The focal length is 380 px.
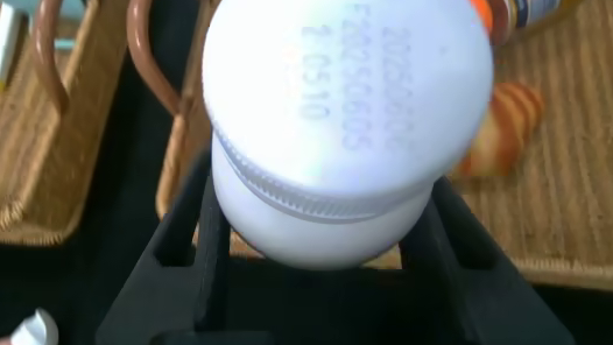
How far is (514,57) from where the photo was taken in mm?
364

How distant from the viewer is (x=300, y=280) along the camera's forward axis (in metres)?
0.300

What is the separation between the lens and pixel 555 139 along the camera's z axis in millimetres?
338

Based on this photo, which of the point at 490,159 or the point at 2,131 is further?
the point at 2,131

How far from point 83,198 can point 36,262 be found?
6.6cm

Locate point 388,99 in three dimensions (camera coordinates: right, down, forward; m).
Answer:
(0.014, -0.012, 0.064)

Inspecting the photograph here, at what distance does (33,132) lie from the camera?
0.339 metres

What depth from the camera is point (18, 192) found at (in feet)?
1.046

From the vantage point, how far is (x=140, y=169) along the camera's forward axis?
1.092ft

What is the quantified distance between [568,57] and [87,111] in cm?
43.5

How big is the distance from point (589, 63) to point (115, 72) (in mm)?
443

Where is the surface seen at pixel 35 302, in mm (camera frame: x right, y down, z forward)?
(-219, 105, 292)

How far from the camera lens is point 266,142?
6.3 cm

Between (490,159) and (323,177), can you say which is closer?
(323,177)

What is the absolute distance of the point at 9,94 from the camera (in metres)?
0.353

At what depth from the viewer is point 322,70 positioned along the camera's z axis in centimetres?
6.4

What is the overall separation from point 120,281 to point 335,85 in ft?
0.985

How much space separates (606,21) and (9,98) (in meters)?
0.584

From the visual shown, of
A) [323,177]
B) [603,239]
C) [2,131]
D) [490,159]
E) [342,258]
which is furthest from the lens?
[2,131]

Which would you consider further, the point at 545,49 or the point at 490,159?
the point at 545,49

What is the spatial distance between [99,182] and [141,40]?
6.14 inches

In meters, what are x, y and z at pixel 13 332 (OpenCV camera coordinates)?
(-0.231, 0.127, 0.284)

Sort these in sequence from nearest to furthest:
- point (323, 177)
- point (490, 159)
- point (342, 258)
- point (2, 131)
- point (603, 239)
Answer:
point (323, 177) < point (342, 258) < point (490, 159) < point (603, 239) < point (2, 131)
